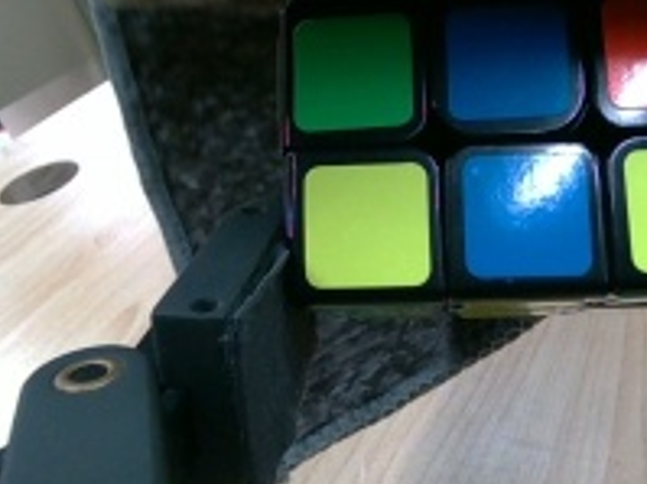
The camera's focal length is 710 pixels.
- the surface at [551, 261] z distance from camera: 8 cm.
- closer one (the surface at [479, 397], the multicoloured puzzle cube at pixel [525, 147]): The multicoloured puzzle cube at pixel [525, 147].
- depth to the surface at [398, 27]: 9 cm.
